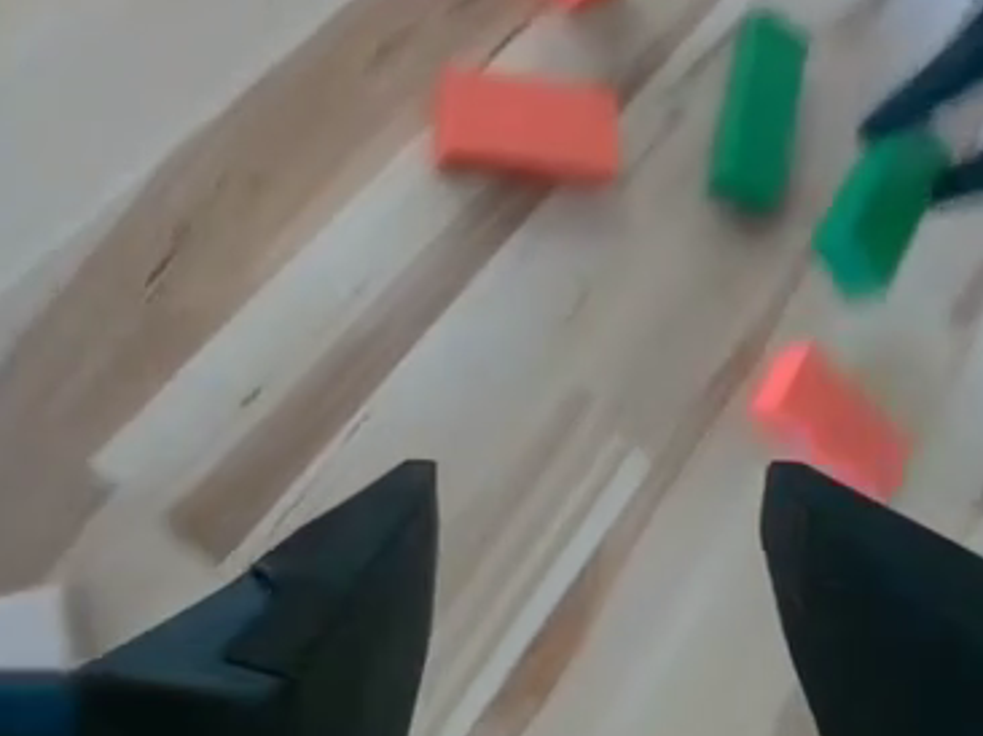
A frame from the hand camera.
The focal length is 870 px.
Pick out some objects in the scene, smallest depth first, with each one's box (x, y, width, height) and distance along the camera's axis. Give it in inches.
1. red block: [432, 67, 188, 116], 10.8 in
2. red block: [752, 344, 156, 158], 12.4 in

